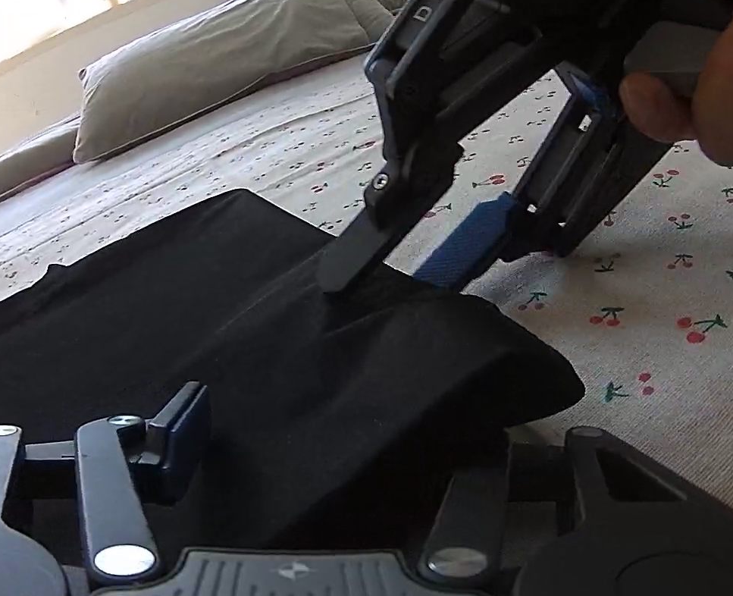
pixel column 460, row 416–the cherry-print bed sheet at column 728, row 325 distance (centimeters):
9.7
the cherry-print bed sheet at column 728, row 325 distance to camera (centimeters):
14.3
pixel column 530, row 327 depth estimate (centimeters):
17.7
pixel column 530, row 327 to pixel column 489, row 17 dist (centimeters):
9.5
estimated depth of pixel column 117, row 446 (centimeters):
9.3
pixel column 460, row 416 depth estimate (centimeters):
10.8
